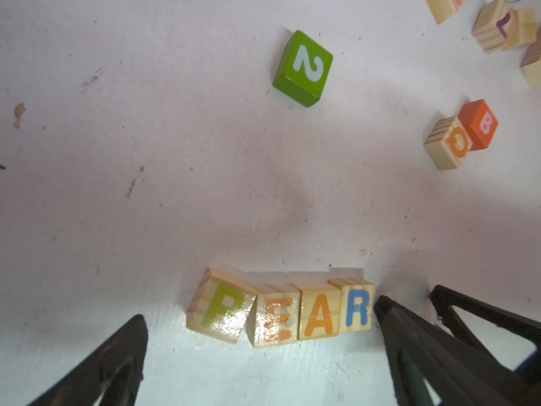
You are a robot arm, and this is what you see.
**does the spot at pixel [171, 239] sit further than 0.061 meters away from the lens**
Yes

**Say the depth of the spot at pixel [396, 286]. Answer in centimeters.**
The depth is 19.4 centimeters.

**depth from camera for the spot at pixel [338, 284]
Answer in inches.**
Close to 6.3 inches.

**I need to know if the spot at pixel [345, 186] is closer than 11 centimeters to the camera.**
No

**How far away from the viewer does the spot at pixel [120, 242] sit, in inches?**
Somewhere near 4.5 inches.

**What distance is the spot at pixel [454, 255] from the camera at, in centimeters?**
I'd estimate 22.2 centimeters.

